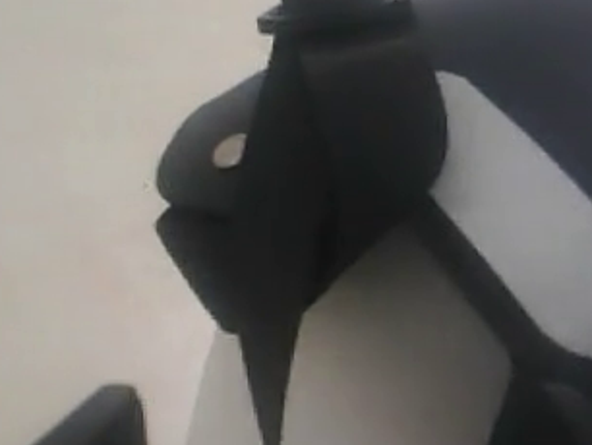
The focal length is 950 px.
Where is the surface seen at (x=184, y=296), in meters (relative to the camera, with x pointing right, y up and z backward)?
(-0.069, -0.046, -0.593)

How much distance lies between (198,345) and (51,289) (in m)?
0.095

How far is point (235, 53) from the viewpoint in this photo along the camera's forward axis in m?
0.815

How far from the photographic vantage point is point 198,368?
1.844 ft

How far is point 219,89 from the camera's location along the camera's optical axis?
0.764 metres

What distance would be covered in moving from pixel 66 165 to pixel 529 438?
0.518m

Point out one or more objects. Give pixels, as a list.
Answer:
- black chin strap (302, 207)

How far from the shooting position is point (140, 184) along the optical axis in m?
0.632

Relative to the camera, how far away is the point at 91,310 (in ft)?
1.770

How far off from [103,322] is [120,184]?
0.114 metres

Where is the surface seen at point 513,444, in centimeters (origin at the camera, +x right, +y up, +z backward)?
(2.8, -2.9, -12.1)

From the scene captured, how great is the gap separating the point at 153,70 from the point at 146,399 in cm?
29.0

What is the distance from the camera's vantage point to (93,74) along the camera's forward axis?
673 millimetres

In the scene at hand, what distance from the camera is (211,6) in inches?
33.05

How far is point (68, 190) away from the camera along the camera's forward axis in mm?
587
